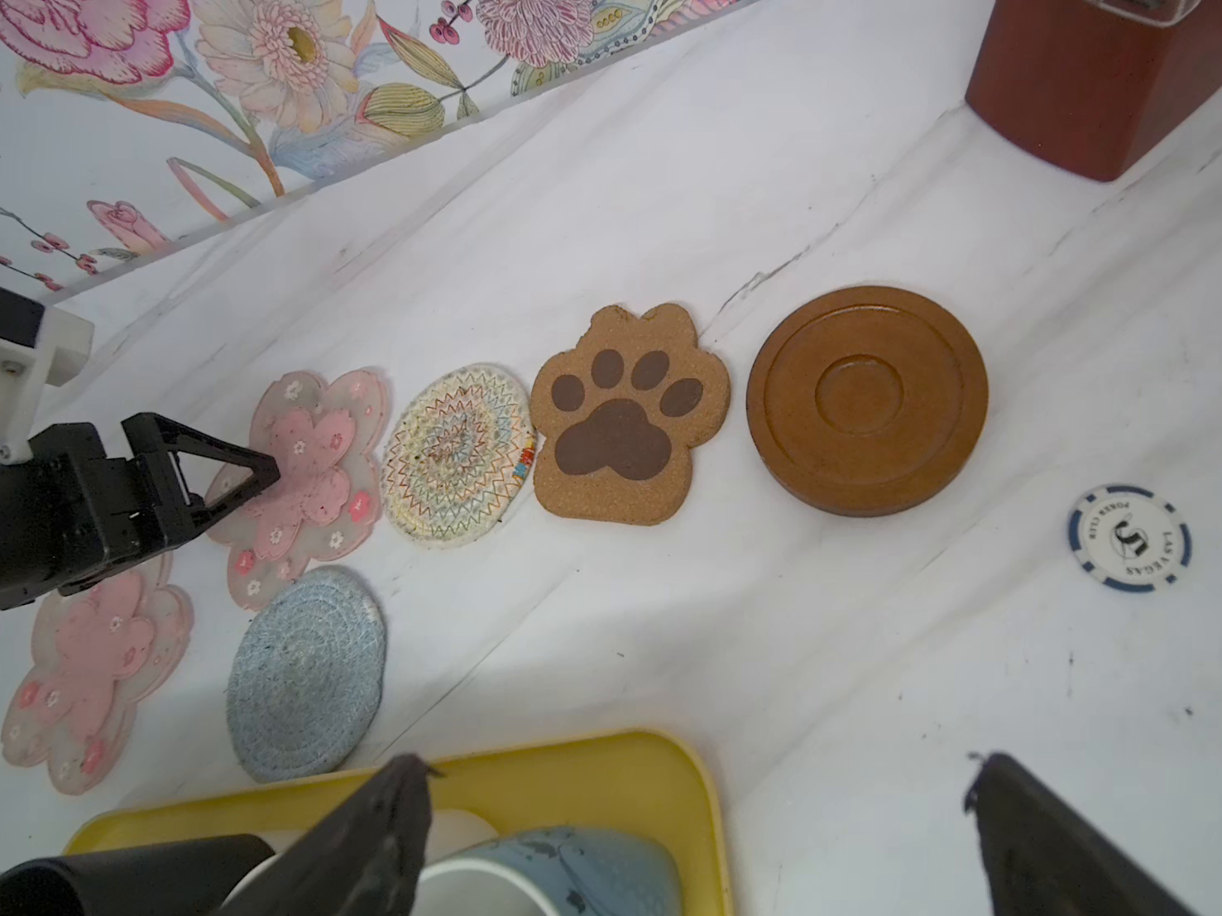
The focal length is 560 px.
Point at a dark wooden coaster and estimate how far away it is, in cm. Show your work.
Position in the image: (867, 381)
Edge pixels: (747, 401), (988, 401)
Size in pixels = 988 - 747 = 241 px
Real size ~ 10.8 cm
Depth = focal length * real size / size in pixels = 560 * 10.8 / 241 = 25.1 cm
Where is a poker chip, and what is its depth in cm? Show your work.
Position in the image: (1132, 546)
Edge pixels: (1107, 585), (1153, 493)
Size in pixels = sqrt((1153 - 1107)**2 + (585 - 493)**2) = 103 px
Real size ~ 4.0 cm
Depth = focal length * real size / size in pixels = 560 * 4.0 / 103 = 21.7 cm
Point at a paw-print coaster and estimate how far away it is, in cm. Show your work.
Position in the image: (630, 398)
Edge pixels: (631, 314), (631, 523)
Size in pixels = 523 - 314 = 209 px
Real size ~ 11.5 cm
Depth = focal length * real size / size in pixels = 560 * 11.5 / 209 = 30.8 cm
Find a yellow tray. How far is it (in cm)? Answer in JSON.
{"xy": [625, 780], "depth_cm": 24.2}
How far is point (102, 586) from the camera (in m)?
0.39
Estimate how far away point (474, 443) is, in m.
0.33
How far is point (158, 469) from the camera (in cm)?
28.0
